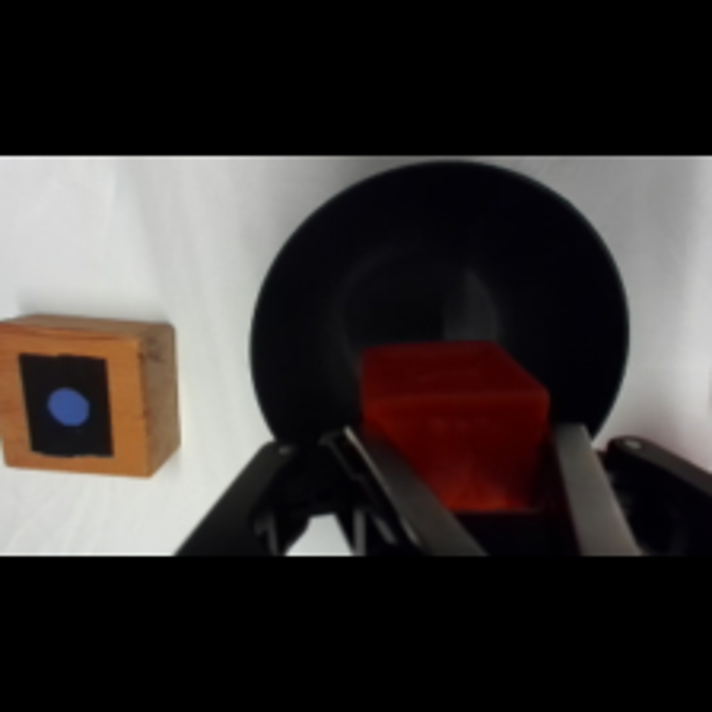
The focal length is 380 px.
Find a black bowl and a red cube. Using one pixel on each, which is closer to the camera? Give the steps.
Black bowl: at (430, 249), depth: about 22.6 cm
Red cube: at (472, 421), depth: about 11.0 cm
Compare the depths: 11.0 < 22.6
Answer: red cube
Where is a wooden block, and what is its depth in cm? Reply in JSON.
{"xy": [96, 395], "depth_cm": 21.6}
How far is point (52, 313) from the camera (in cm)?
24.3
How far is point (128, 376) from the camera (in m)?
0.213
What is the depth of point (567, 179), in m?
0.219
